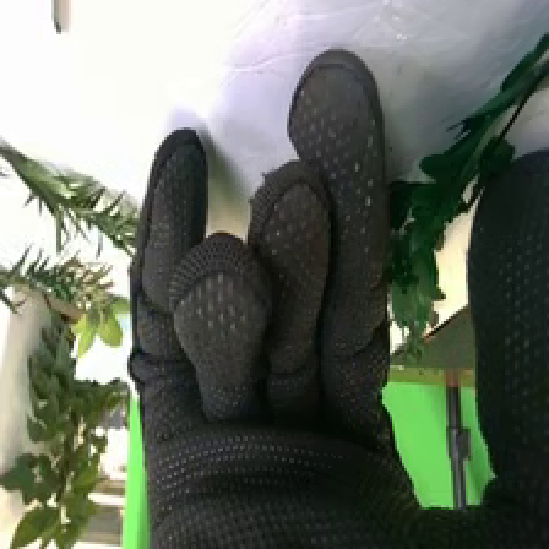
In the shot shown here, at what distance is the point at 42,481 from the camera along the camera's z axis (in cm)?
233.0

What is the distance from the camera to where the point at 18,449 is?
230.2 cm

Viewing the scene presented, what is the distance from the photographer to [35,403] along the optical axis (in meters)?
2.383

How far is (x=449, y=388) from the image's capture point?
476 mm

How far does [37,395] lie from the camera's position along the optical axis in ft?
7.815

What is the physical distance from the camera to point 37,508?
7.582ft

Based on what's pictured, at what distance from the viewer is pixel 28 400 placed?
2.378 metres

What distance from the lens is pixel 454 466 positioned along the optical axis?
459 mm

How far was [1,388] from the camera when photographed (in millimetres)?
2145
